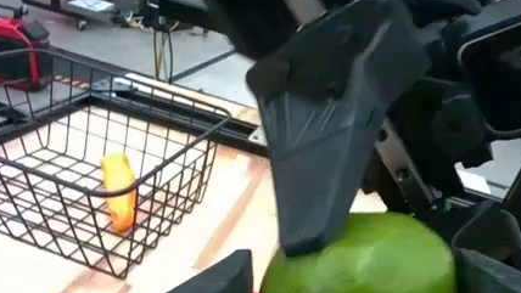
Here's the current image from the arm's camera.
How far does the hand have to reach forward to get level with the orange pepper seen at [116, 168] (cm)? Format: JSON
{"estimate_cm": 36.0}

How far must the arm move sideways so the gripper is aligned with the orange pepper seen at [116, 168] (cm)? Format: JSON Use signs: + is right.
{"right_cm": -25.6}

